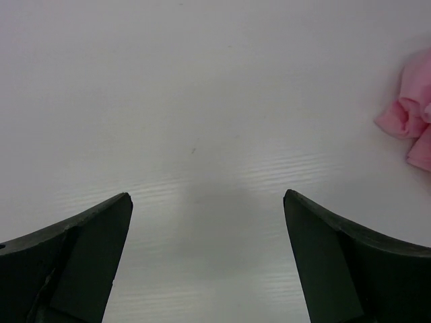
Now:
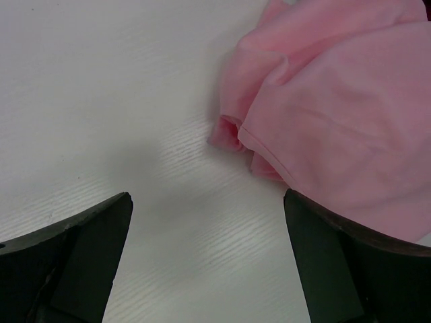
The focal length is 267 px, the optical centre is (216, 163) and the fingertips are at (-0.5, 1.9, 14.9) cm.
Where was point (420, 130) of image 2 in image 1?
out of view
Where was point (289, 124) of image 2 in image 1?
out of view
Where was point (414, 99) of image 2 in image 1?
out of view
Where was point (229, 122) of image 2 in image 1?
[402, 108]
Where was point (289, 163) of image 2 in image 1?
out of view
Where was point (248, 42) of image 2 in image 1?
out of view
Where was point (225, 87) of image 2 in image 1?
[410, 75]
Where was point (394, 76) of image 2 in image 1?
out of view
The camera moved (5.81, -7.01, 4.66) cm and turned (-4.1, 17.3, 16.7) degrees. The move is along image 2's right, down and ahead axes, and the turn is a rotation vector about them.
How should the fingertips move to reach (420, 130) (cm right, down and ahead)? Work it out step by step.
Same point in image 1: out of view, so can't triangulate
Depth: about 22.0 cm
Right of the camera: about 17.0 cm
Down from the camera: about -2.8 cm
From the fingertips = (right, down, depth) - fingertips = (17.0, -2.8, 22.0) - (-0.5, 1.9, 14.9) = (17.5, -4.7, 7.1) cm
Between the fingers? no
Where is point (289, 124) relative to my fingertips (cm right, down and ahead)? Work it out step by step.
Same point in image 1: out of view, so can't triangulate
Depth: about 19.5 cm
Right of the camera = (x - centre x) * depth / focal length = (289 - 216) * 19.5 / 267 = 5.3 cm
Down from the camera = (y - centre y) * depth / focal length = (124 - 163) * 19.5 / 267 = -2.8 cm
From the fingertips = (right, down, depth) - fingertips = (5.3, -2.8, 19.5) - (-0.5, 1.9, 14.9) = (5.8, -4.7, 4.6) cm
Between the fingers? no
